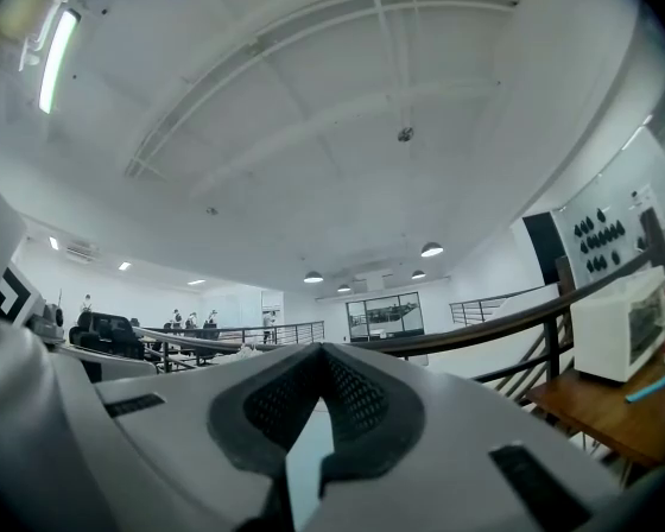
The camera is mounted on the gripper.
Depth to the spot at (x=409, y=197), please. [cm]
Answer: Looks like 333.4 centimetres.
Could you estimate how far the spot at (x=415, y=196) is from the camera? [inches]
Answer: It's roughly 130.0 inches from the lens.
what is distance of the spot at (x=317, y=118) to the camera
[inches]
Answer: Around 76.4 inches.
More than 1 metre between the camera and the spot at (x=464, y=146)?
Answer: Yes.
